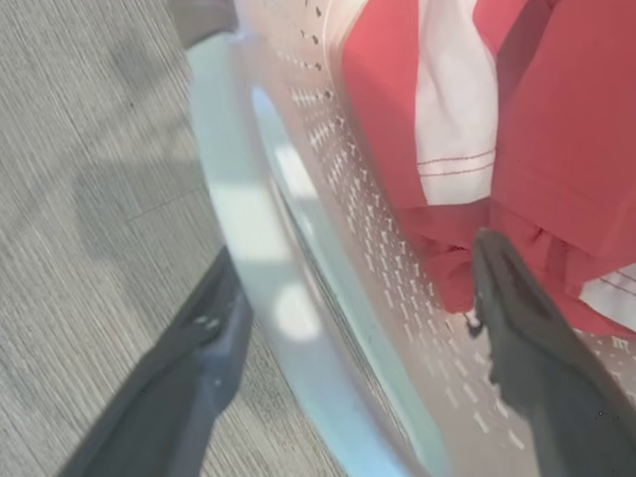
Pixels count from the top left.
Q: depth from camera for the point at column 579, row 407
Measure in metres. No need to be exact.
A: Approx. 0.07 metres.
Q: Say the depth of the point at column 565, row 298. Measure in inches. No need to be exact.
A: Approx. 8 inches.
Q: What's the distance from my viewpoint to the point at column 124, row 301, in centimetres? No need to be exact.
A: Approx. 27 centimetres.
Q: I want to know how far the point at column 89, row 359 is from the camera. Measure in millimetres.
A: Approx. 282 millimetres.
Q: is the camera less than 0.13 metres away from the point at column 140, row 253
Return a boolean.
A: False
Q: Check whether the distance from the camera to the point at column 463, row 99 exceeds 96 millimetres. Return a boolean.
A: True
